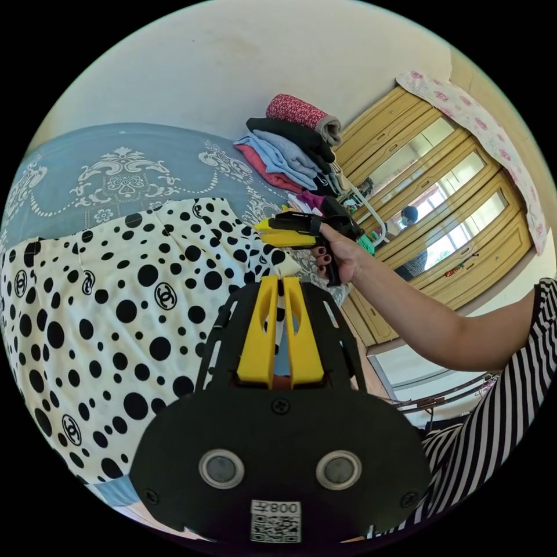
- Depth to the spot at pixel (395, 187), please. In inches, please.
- Roughly 44.7 in.
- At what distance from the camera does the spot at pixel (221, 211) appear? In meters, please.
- 0.388 m.
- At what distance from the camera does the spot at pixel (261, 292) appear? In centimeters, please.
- Depth: 10.7 cm.
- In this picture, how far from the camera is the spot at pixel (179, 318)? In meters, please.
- The camera is 0.221 m from the spot at pixel (179, 318).
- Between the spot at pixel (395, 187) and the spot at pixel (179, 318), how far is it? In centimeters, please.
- About 179.5 cm apart.
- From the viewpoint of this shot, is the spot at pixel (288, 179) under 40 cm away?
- No
